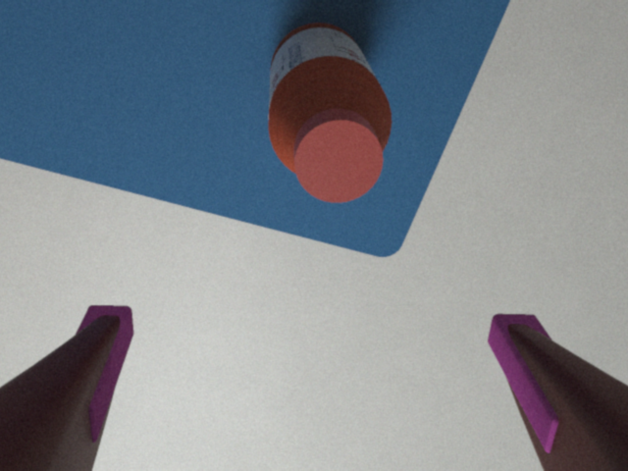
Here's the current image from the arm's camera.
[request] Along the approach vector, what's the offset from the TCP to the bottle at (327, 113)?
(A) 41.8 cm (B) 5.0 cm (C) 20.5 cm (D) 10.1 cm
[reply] D
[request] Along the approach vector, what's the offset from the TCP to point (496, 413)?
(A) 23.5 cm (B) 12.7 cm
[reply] A
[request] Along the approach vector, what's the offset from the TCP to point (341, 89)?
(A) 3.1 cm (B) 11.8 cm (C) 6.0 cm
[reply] B
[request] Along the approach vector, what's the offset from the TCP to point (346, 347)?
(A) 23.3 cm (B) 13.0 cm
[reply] A
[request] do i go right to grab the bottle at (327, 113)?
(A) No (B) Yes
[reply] B
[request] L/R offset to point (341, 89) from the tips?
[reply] Right by 1.7 cm
